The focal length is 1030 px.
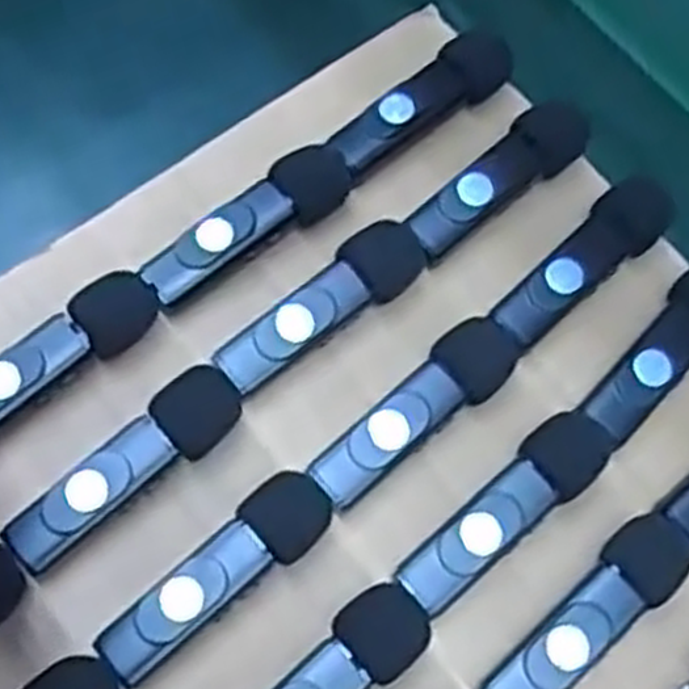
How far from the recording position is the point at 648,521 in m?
0.262

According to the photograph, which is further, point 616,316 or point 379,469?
point 616,316

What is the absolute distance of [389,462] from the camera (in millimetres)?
260

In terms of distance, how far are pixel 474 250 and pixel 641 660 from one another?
117 mm

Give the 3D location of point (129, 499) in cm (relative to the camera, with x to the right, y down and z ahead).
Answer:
(-5.3, 3.8, 25.4)

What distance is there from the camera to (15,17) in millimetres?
344

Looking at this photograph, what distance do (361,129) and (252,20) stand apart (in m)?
0.078

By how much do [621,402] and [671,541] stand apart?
0.122 feet

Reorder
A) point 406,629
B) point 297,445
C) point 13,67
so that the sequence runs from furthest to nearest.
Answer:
1. point 13,67
2. point 297,445
3. point 406,629

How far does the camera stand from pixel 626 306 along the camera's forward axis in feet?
0.979

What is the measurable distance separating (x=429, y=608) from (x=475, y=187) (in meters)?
0.114

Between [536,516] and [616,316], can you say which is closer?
[536,516]

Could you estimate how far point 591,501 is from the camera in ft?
0.902

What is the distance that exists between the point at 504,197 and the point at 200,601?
5.39 inches

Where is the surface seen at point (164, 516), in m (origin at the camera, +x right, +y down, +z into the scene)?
(-0.046, 0.044, 0.266)

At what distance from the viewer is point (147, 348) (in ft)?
0.906

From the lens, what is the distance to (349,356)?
0.931 ft

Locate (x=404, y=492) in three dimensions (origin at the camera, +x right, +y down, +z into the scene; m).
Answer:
(0.016, 0.039, 0.272)

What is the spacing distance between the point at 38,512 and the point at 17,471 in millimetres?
21

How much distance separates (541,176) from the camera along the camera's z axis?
0.297m

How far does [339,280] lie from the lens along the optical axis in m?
0.275

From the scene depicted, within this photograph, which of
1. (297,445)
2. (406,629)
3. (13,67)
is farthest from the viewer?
(13,67)

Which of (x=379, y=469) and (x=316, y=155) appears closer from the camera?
(x=379, y=469)
